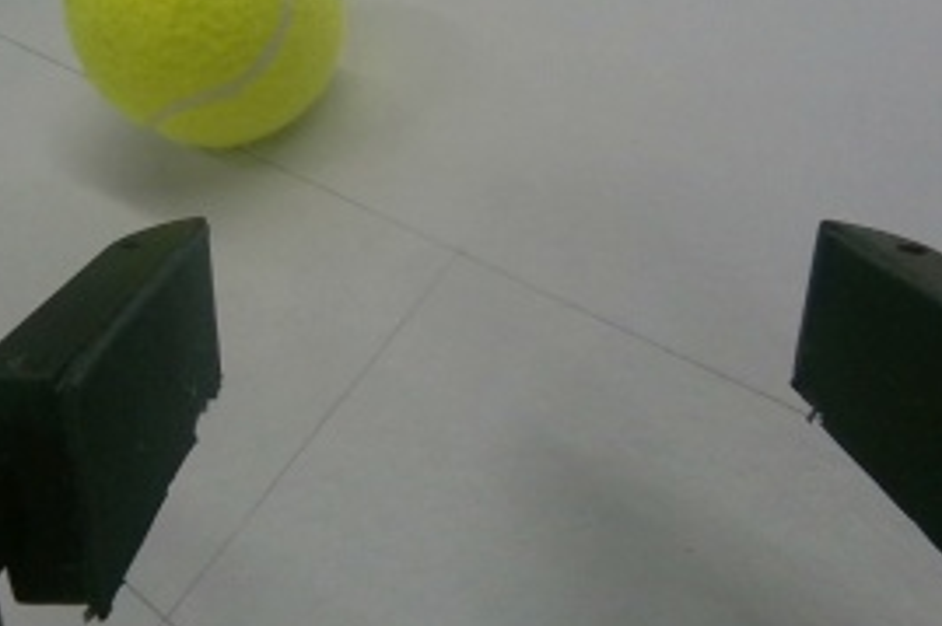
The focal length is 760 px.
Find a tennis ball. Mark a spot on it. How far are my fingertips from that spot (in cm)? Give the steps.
Where the fingertips would meet: at (496, 267), depth ~ 11.2 cm
Tennis ball: at (204, 1), depth ~ 16.1 cm
Ahead = object depth - fingertip depth = 16.1 - 11.2 = 4.9 cm
Right of the fingertips ~ -5.8 cm
Down from the fingertips ~ -5.4 cm
Distance = sqrt(ahead**2 + right**2 + down**2) = sqrt(4.9**2 + (-5.8)**2 + (-5.4)**2) = 9.3 cm
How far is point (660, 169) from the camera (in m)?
0.19
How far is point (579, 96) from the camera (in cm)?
20.6
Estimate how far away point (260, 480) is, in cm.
14.6
